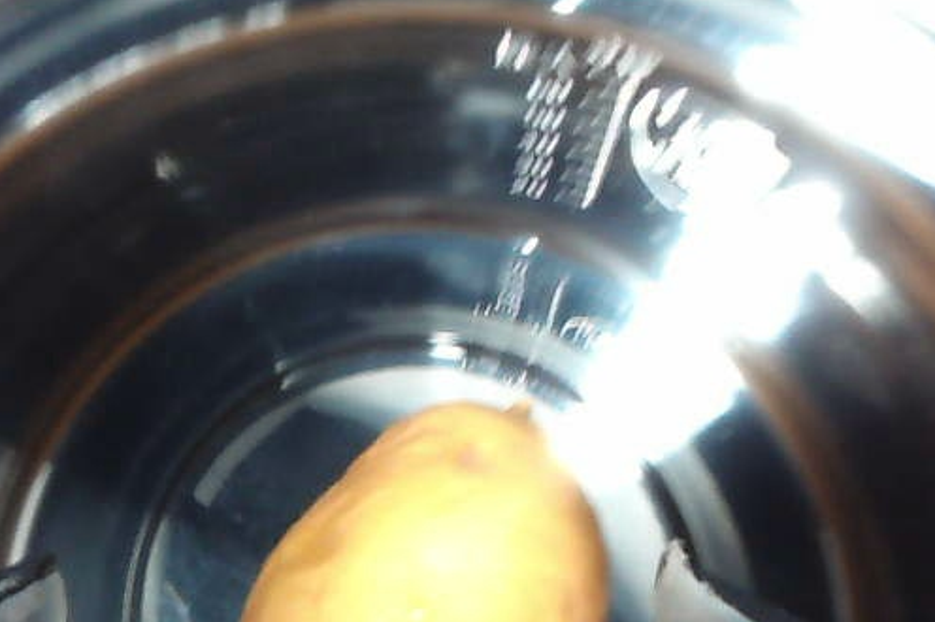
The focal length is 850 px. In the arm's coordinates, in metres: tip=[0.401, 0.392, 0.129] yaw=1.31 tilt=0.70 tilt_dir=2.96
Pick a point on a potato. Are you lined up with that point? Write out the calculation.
Potato: at (411, 619)
Spot straight below the gripper: (362, 576)
Gap right in the picture ≈ 0.008 m
Gap up in the picture ≈ -0.006 m
Picture right, in the arm's axes = (cos(yaw), sin(yaw)) = (cos(1.31), sin(1.31)) = (0.258, 0.966)
Picture up, in the arm's axes = (-sin(yaw), cos(yaw)) = (-0.966, 0.258)
Move = gap right * picture right + gap up * picture up = 0.008 * (0.258, 0.966) + (-0.006) * (-0.966, 0.258) = (0.008, 0.006) m
Target = tip + move = (0.401, 0.392) + (0.008, 0.006) = (0.409, 0.398) m
Distance to move = sqrt(0.008^2 + 0.006^2) = 0.010 m
Lined up (within 0.02 m)? 0.010 < 0.02, so yes
